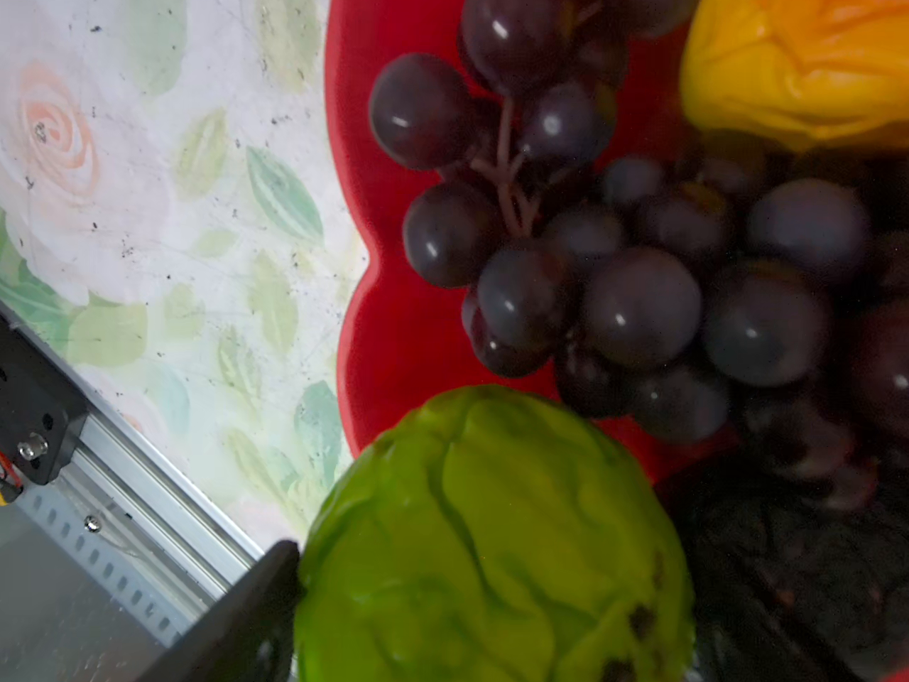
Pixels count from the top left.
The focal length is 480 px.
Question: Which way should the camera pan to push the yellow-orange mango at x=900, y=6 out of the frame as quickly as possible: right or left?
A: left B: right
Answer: A

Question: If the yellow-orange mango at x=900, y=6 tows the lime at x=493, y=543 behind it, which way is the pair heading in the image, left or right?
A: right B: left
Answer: A

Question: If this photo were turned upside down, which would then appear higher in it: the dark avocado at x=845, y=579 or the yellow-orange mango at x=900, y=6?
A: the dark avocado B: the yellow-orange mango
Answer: A

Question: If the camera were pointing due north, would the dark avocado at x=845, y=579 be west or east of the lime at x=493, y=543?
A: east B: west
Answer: A

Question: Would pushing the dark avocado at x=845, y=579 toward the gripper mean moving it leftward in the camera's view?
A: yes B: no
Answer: A

